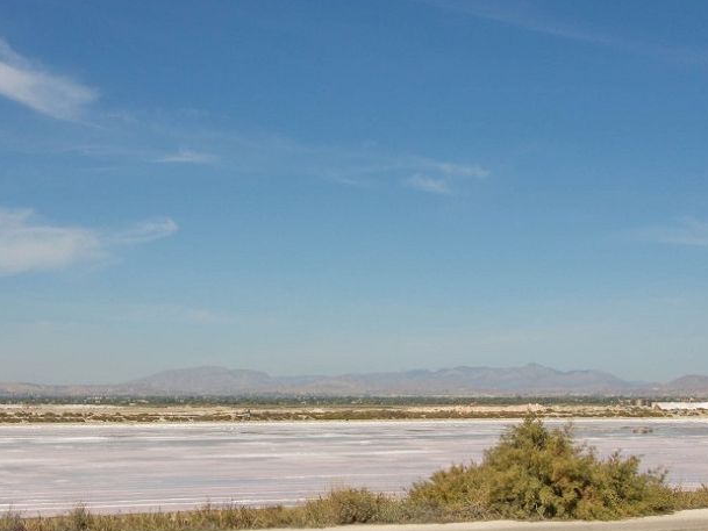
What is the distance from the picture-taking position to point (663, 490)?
81.5ft

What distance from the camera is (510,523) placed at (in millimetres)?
21746

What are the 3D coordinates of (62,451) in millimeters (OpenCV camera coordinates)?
(-13330, 8524, 45158)

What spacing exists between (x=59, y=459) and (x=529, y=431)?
2216cm

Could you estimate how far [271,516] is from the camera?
20.8m

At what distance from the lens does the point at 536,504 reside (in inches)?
913

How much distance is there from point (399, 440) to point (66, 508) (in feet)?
111

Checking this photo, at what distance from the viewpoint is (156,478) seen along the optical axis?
32.0 metres

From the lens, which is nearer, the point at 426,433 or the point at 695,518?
the point at 695,518

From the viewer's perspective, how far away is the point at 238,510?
21072 mm

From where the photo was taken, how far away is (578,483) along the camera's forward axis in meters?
23.6

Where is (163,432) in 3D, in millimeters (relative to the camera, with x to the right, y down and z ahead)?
(-12202, 10747, 63896)

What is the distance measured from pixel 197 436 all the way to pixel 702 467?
1212 inches

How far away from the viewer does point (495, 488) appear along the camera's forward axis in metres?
23.7

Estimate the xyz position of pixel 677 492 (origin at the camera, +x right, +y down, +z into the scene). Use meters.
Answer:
(8.12, 5.78, 26.56)

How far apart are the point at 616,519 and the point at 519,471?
246 centimetres

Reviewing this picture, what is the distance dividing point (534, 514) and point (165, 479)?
1318 centimetres

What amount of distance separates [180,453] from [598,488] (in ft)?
80.2

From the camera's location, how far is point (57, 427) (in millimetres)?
73847
